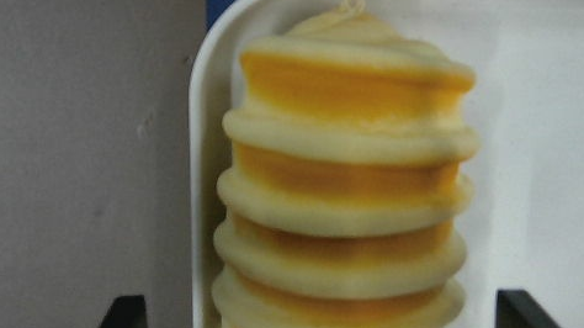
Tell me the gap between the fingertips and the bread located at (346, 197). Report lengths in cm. 4.7
